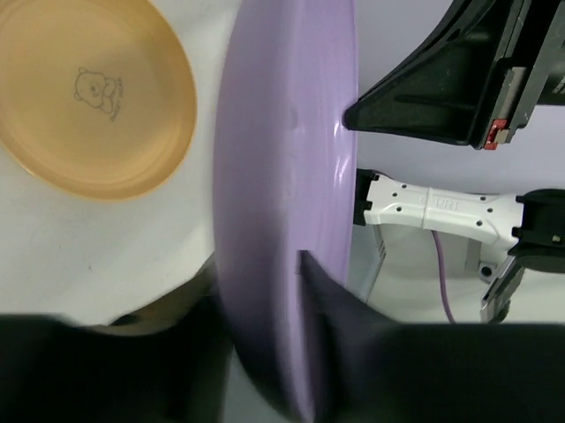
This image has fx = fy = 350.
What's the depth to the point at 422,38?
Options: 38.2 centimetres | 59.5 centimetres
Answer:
59.5 centimetres
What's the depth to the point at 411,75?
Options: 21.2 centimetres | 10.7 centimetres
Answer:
21.2 centimetres
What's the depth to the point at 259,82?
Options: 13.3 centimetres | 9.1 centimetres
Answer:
9.1 centimetres
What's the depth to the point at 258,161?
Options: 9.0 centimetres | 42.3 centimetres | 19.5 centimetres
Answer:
9.0 centimetres
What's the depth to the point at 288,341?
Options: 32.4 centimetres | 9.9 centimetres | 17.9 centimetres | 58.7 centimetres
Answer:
9.9 centimetres
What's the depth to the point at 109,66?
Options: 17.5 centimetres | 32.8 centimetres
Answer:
32.8 centimetres
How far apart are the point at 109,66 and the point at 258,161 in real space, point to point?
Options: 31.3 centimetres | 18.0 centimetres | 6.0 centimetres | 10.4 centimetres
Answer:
31.3 centimetres
